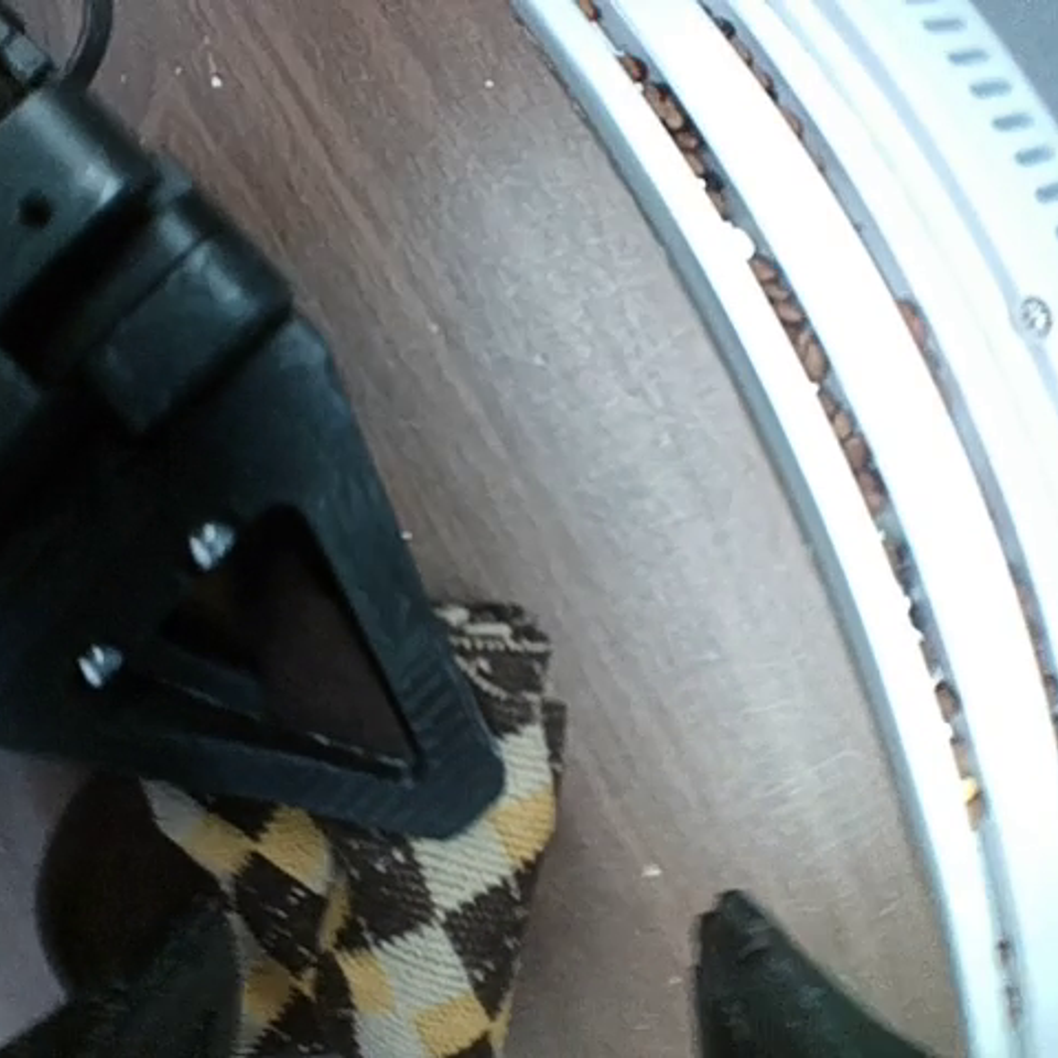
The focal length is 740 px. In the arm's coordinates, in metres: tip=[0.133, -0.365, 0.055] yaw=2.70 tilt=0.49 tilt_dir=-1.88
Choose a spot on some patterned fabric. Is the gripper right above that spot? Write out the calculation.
Patterned fabric: at (395, 926)
Spot straight below the gripper: (473, 893)
Offset right in the picture ≈ -0.013 m
Offset up in the picture ≈ -0.006 m
Picture right, in the arm's axes = (cos(yaw), sin(yaw)) = (cos(2.70), sin(2.70)) = (-0.904, 0.427)
Picture up, in the arm's axes = (-sin(yaw), cos(yaw)) = (-0.427, -0.904)
Move = offset right × picture right + offset up × picture up = -0.013 × (-0.904, 0.427) + (-0.006) × (-0.427, -0.904) = (0.014, 0.000) m
Target = tip + move = (0.133, -0.365) + (0.014, 0.000) = (0.147, -0.365) m
Length of the move = √(0.014² + 0.000²) = 0.014 m
Lined up (within 0.02 m)? 0.014 < 0.02, so yes
